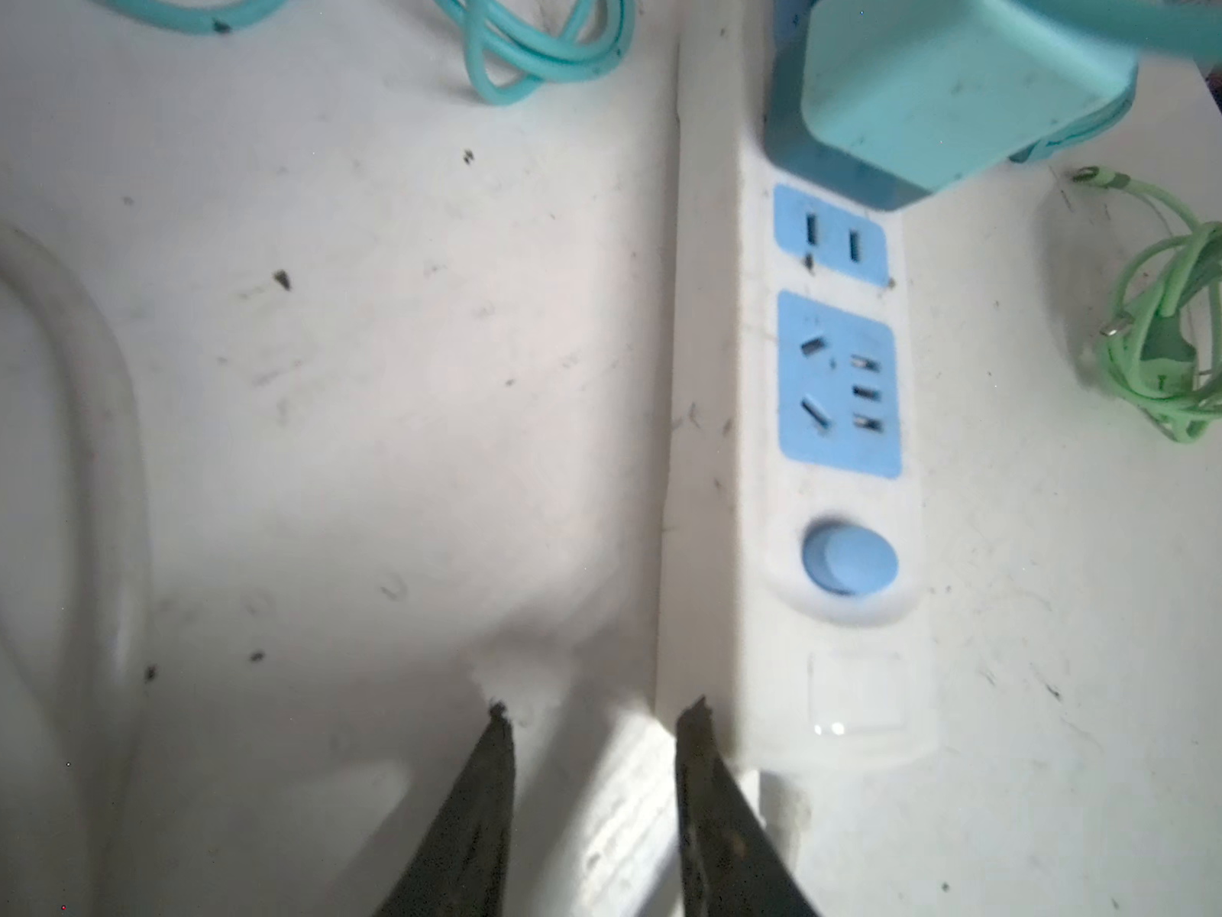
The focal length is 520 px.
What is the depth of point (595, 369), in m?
0.118
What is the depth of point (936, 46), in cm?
7.9
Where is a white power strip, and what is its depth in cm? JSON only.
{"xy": [795, 475], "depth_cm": 9.9}
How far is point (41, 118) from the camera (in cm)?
8.7
